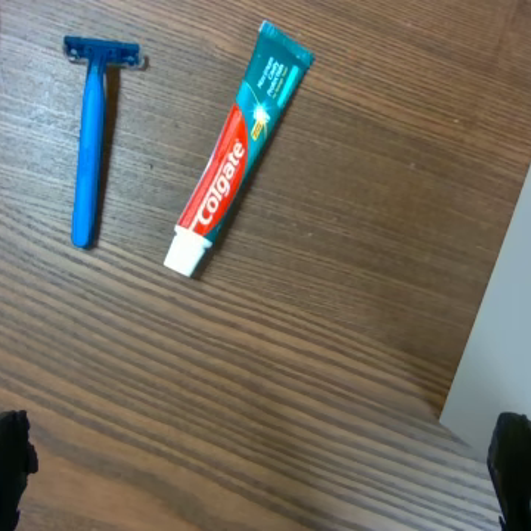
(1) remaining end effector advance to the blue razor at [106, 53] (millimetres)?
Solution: Around 209 millimetres
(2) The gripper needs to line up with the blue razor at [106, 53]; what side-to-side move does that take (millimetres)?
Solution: Left by 83 millimetres
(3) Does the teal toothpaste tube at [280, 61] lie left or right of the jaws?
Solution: Right
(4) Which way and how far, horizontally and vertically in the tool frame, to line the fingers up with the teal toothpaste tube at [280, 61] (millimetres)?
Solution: Right by 10 millimetres, up by 58 millimetres
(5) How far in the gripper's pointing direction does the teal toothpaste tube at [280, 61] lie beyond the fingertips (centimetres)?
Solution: Around 21.4 centimetres
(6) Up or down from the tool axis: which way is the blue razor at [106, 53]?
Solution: Up
